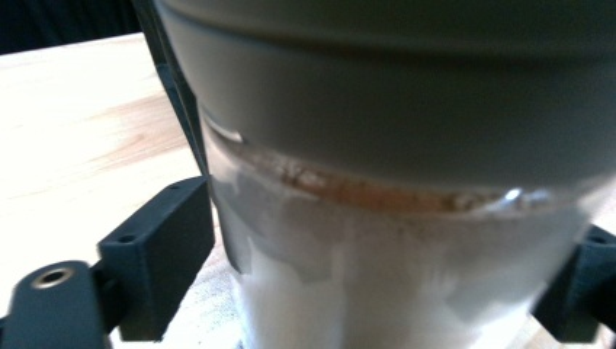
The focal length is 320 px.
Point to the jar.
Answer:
(407, 218)

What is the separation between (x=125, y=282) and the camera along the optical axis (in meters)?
0.069

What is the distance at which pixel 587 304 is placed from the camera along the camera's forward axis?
72 mm
